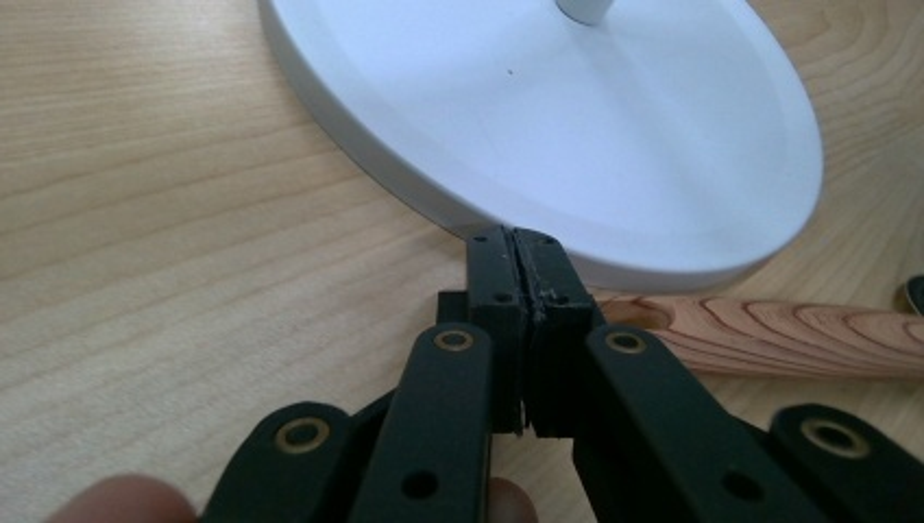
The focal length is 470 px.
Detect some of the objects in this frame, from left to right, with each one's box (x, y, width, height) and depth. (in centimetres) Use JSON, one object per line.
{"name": "white round lamp base", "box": [262, 0, 560, 292], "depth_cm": 14.7}
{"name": "wooden stick", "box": [599, 296, 325, 83], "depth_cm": 11.6}

